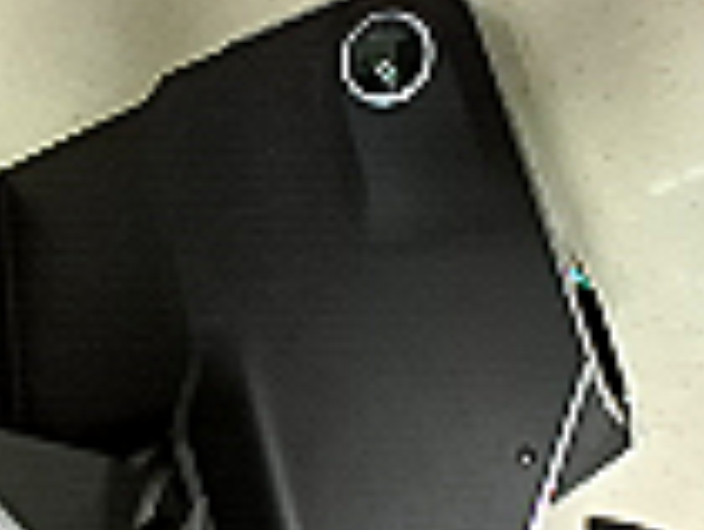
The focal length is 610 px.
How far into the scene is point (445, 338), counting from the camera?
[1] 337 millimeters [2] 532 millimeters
[1]
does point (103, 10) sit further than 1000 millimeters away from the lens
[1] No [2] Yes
[1]
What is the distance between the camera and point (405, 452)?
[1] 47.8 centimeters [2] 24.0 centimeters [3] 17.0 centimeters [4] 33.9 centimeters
[4]
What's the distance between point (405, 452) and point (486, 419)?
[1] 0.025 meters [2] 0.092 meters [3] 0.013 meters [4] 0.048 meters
[4]
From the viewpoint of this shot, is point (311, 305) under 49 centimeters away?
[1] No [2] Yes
[2]
